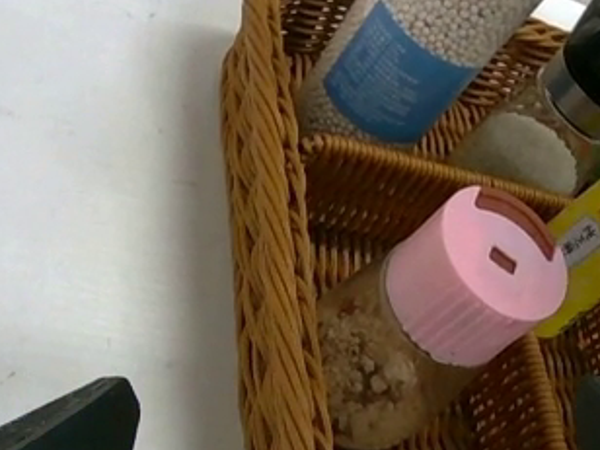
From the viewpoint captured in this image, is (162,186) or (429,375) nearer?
(429,375)

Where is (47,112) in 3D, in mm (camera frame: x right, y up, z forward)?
(-104, 46, 333)

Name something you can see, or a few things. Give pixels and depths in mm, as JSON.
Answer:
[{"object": "pink-lidded jar", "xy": [439, 310], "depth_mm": 219}]

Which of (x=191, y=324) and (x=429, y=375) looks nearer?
(x=429, y=375)

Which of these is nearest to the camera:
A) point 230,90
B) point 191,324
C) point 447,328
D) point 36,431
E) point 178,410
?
point 36,431

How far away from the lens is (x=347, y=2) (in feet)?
1.268

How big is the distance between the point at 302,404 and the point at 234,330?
0.276ft

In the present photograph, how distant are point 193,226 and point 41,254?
6.3 cm

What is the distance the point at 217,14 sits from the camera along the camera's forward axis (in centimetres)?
41.3

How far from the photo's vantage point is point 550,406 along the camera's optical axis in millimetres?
271

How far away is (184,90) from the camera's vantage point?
1.220ft

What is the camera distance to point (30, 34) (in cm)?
35.4

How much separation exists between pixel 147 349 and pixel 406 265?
11.3 centimetres

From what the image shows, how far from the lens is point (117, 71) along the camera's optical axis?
0.362 meters

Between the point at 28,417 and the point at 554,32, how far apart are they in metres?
0.388

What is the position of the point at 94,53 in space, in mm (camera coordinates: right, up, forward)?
(-92, 76, 363)

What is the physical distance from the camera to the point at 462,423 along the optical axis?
0.313m

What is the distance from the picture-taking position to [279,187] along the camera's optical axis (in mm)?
274
